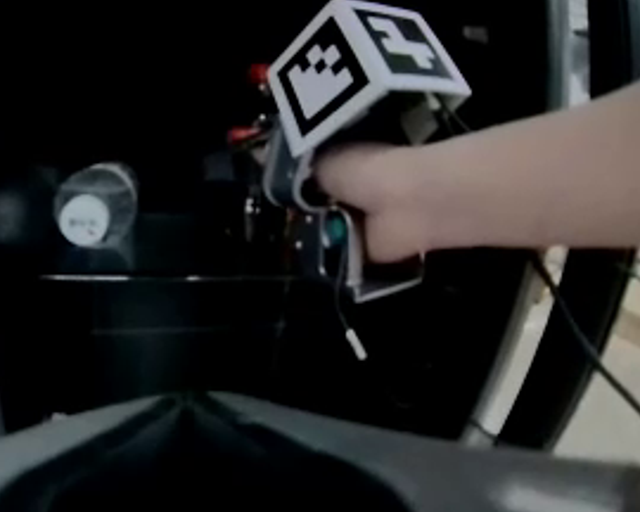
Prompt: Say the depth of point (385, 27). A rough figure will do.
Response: approx. 7in

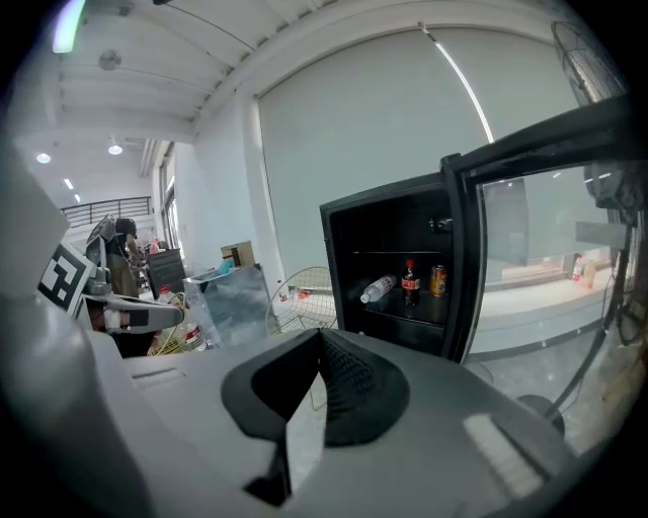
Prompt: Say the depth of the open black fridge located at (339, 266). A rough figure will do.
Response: approx. 19in

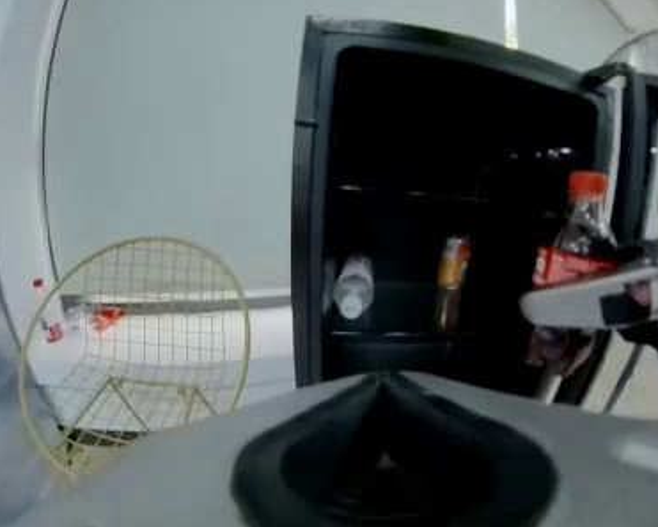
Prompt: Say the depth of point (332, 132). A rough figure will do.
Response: approx. 9in

